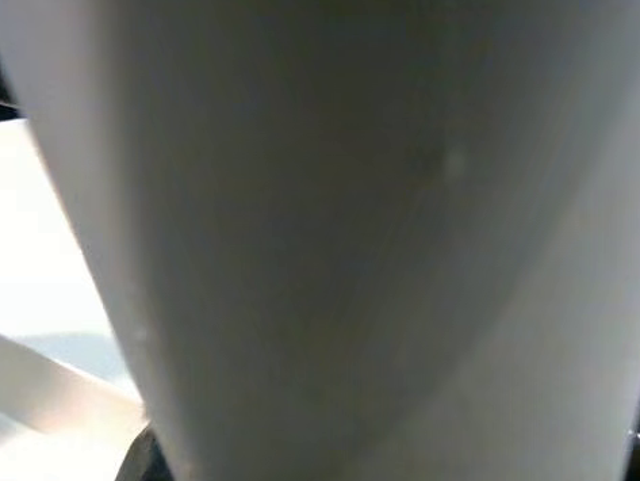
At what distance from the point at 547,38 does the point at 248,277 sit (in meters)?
0.030

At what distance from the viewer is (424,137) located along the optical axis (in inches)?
1.65

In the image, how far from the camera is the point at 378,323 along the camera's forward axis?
1.87 inches

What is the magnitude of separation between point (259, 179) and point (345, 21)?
0.045ft

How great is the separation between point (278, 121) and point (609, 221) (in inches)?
1.26

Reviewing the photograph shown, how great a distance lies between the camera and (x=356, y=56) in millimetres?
40

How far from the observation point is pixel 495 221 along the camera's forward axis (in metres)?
0.045

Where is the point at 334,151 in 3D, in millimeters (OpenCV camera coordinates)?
(1, -7, 42)

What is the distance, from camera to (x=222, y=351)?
5.1 centimetres

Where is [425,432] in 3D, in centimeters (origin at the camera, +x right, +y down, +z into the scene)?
(1.0, 1.9, 5.2)

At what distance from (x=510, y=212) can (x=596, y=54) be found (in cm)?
1.4

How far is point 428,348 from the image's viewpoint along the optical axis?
1.92 inches

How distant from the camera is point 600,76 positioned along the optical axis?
0.147 feet

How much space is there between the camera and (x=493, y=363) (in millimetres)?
50

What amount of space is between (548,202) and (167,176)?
3.2 cm

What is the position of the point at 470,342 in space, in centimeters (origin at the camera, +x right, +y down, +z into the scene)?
(1.3, 0.9, 4.9)

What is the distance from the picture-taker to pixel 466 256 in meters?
0.045
